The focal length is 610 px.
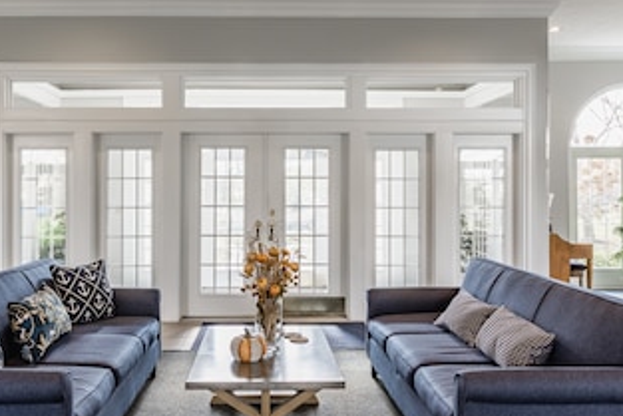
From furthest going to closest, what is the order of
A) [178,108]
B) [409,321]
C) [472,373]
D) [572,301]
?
1. [178,108]
2. [409,321]
3. [572,301]
4. [472,373]

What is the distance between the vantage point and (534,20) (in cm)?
597

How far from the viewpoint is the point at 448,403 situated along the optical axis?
105 inches

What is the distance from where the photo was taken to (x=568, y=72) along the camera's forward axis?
8186mm

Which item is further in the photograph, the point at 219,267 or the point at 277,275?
the point at 219,267

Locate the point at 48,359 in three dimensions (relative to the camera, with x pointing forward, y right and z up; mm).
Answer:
(3209, -1400, -800)

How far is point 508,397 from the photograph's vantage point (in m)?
2.45

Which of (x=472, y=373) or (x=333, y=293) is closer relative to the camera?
(x=472, y=373)

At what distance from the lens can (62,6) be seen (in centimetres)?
553

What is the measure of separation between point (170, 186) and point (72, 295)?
2.00 m

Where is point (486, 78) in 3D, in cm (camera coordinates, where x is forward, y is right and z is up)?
(600, 167, 126)

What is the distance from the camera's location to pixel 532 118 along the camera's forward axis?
6.00 metres

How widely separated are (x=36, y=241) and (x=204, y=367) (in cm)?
363

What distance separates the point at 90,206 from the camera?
5.85 metres

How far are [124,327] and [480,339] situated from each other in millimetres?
2176

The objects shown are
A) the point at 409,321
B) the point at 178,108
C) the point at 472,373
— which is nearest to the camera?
the point at 472,373

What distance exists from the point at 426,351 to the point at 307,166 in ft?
9.83

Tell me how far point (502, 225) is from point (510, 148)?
0.77 meters

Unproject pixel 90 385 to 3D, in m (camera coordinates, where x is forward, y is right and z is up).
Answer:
(2.82, -1.03, -0.82)

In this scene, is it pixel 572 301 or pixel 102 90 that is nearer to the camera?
pixel 572 301

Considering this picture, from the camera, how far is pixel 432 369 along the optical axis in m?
3.15

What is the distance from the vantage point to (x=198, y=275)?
20.0 ft

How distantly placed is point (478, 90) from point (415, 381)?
4.23 metres
